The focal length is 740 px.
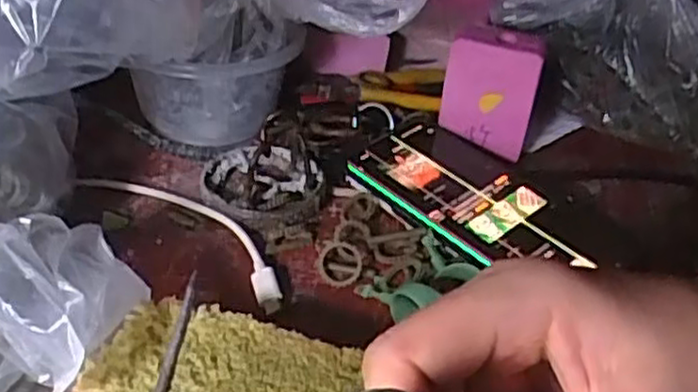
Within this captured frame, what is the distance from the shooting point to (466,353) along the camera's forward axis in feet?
0.655

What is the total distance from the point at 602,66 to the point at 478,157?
0.425 feet

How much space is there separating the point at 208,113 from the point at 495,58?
6.82 inches

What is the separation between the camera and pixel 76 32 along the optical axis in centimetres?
26.1

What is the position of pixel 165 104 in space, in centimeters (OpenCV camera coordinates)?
(-10.6, -5.2, 42.3)

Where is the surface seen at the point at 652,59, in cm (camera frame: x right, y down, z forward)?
(20.4, -9.2, 50.7)

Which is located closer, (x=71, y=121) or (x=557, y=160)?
(x=71, y=121)

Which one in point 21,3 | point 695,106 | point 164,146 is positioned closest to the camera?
point 21,3

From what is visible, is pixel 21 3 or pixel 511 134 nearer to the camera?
pixel 21 3

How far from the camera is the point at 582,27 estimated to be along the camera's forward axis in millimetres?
518

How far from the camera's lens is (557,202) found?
1.436 ft

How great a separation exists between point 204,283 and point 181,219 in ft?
0.172

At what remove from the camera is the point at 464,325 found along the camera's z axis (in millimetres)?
201

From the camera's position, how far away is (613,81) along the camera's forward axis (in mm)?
531

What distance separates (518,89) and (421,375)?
0.292 meters

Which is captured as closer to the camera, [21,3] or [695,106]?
[21,3]

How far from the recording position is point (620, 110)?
20.58 inches

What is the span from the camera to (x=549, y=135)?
0.523 metres

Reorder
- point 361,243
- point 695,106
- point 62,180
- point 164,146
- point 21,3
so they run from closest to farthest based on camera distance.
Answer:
point 21,3, point 62,180, point 361,243, point 164,146, point 695,106

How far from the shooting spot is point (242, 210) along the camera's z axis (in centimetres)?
38.9

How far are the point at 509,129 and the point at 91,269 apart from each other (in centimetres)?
28.9

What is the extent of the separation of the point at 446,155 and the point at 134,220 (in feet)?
0.648

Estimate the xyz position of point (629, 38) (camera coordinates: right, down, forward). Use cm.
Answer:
(19.1, -10.8, 51.3)
